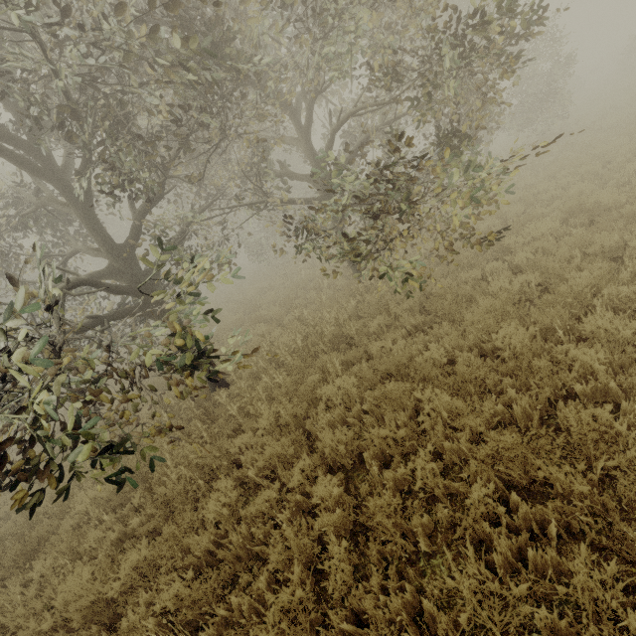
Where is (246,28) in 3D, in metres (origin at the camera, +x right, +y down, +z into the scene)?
(-1.29, -5.25, 5.76)

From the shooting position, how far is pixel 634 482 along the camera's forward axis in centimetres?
287

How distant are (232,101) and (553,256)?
22.9 feet

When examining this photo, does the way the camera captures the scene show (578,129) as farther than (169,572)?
Yes

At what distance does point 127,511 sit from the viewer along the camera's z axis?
20.0 feet

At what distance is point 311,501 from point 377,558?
1.00 m

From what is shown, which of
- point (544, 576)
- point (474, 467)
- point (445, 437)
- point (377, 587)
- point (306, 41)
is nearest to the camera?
point (544, 576)

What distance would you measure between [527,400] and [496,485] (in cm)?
113

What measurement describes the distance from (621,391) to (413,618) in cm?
334

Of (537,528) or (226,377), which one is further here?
(226,377)

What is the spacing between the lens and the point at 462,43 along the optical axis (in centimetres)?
558

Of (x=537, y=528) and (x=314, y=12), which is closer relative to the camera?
(x=537, y=528)

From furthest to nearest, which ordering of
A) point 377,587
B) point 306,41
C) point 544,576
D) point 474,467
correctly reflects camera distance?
point 306,41, point 474,467, point 377,587, point 544,576

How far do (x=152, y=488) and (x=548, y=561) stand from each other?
5694mm

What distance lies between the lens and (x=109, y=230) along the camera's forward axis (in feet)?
90.6

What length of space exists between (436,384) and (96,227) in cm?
791

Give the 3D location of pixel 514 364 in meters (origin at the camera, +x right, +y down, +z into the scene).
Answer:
(2.58, 0.61, 4.18)

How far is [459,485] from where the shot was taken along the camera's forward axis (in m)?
3.52

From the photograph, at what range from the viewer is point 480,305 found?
6047mm

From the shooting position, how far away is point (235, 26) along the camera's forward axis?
5816mm

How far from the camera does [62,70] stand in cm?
464

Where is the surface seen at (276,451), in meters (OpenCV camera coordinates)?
(-0.64, 2.07, 4.92)

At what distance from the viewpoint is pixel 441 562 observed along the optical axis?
311 centimetres
